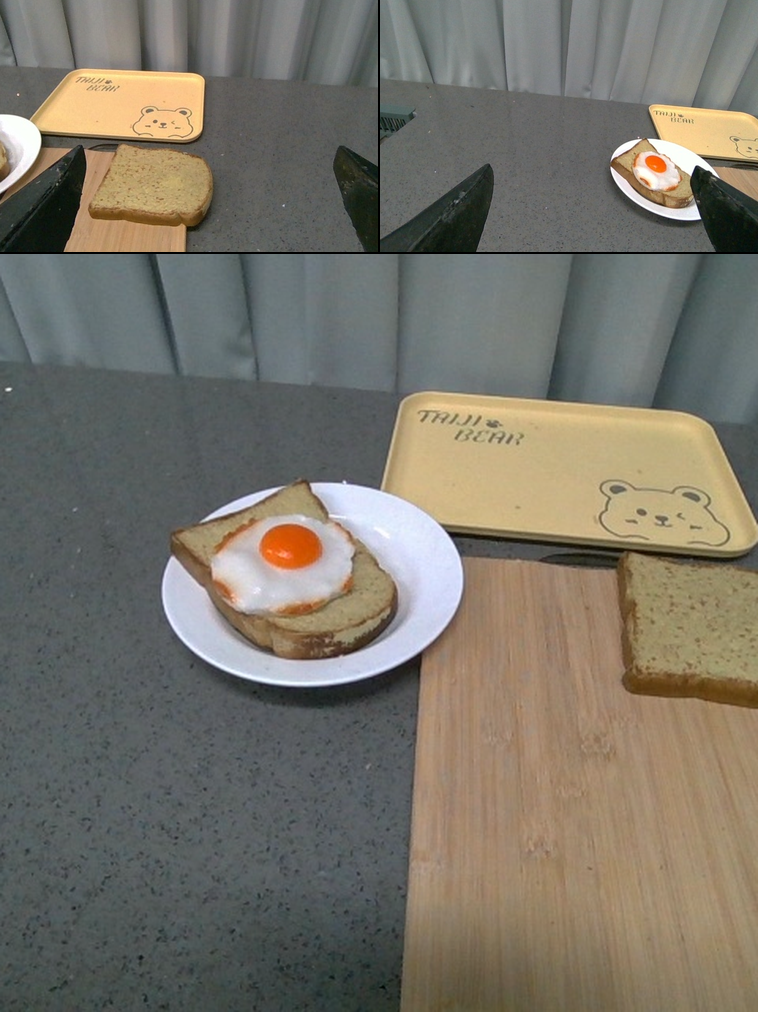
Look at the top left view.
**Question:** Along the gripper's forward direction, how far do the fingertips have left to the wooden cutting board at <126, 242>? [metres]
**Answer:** Approx. 0.129 metres.

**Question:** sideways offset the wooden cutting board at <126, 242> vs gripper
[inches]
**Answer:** Left: 2.7 inches.

